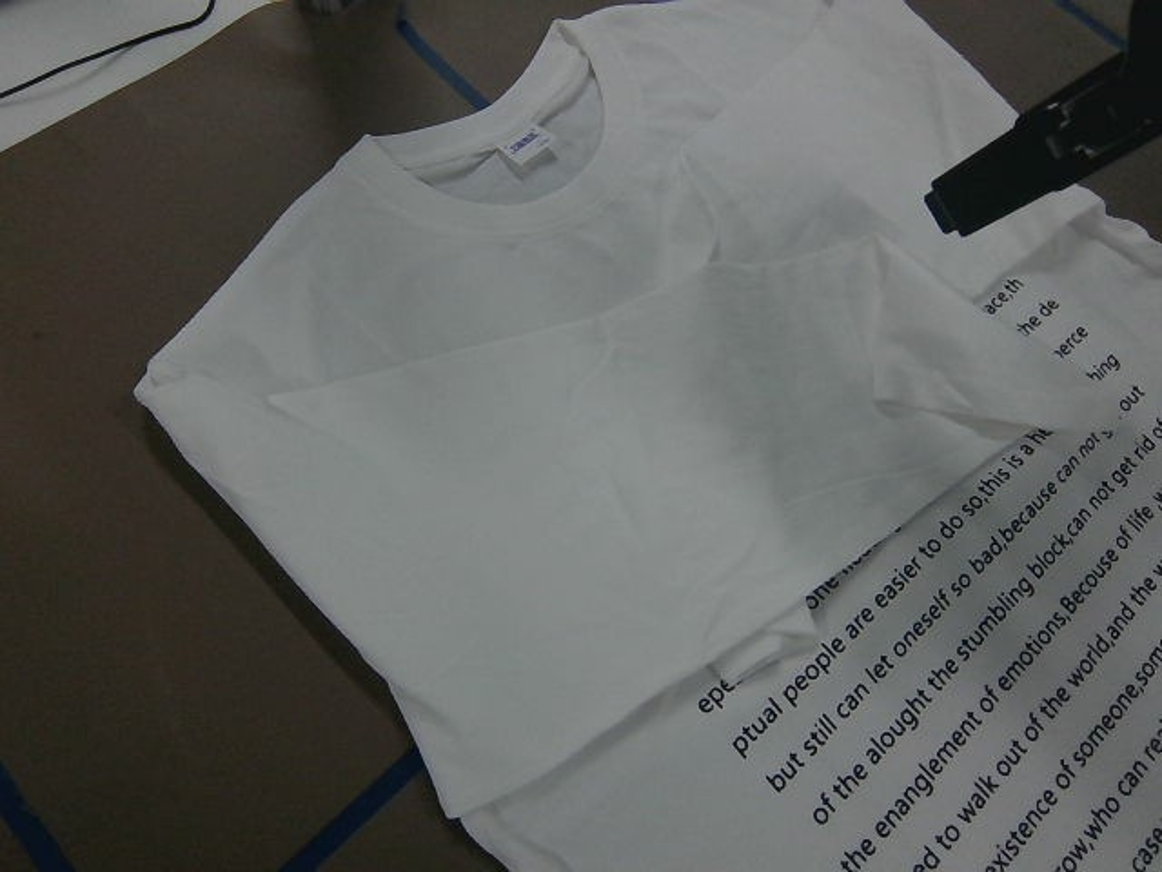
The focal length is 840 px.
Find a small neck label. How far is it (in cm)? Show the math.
Location: (534, 137)
Endpoints: (507, 158), (548, 130)
Apparent size = sqrt((548 - 507)**2 + (158 - 130)**2) = 50 px
Physical size ~ 3.1 cm
Distance = focal length * physical size / apparent size = 840 * 3.1 / 50 = 52.1 cm
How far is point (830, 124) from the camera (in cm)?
53.6
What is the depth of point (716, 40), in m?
0.557
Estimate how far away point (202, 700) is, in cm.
36.4
